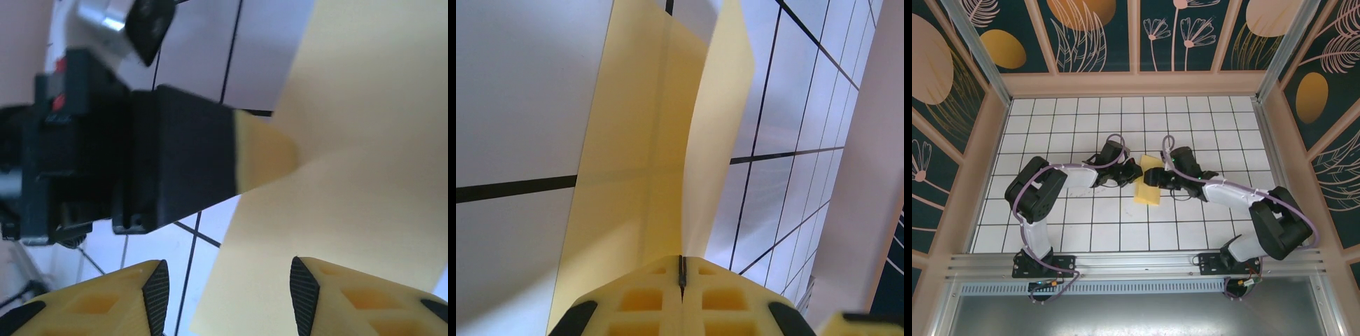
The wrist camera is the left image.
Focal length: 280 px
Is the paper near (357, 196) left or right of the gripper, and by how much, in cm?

Maybe 6.8 cm right.

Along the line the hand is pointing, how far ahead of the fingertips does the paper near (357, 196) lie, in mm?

About 56 mm along the axis.

